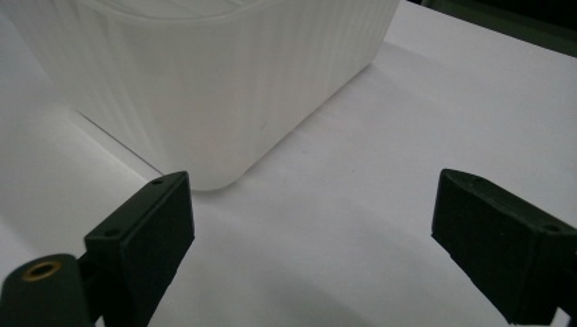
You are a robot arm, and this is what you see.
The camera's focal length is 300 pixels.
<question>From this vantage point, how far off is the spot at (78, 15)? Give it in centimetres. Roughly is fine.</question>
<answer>9</answer>
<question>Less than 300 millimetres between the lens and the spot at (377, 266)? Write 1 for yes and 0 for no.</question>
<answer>1</answer>
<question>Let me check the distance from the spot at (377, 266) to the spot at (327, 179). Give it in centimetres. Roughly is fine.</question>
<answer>6</answer>
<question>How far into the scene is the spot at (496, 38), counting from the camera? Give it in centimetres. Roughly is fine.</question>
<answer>36</answer>
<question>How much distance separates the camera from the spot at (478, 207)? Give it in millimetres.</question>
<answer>74</answer>
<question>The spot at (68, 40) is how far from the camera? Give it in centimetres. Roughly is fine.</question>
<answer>11</answer>
